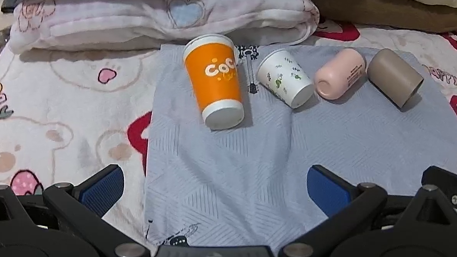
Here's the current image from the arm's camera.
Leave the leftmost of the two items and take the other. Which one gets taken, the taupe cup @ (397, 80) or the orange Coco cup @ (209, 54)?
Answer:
the taupe cup
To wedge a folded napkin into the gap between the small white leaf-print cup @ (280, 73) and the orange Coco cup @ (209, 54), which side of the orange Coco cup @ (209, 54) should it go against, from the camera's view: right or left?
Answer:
right
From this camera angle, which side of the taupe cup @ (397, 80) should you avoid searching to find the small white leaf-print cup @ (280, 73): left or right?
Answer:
right
